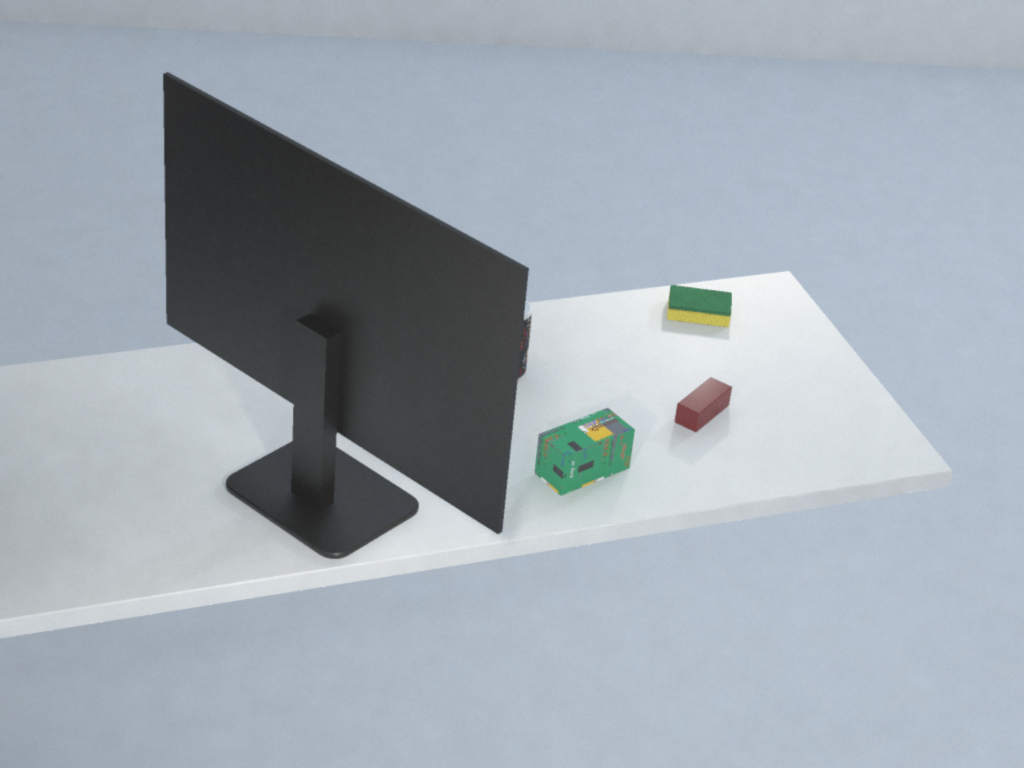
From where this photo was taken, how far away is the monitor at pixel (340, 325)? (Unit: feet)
8.7 feet

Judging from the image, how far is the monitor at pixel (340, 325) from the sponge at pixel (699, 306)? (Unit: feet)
2.5 feet

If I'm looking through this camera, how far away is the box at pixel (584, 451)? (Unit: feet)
9.3 feet

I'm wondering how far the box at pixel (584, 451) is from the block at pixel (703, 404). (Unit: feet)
0.8 feet

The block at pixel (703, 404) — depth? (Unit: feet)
9.9 feet

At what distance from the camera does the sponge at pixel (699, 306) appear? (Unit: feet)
10.6 feet

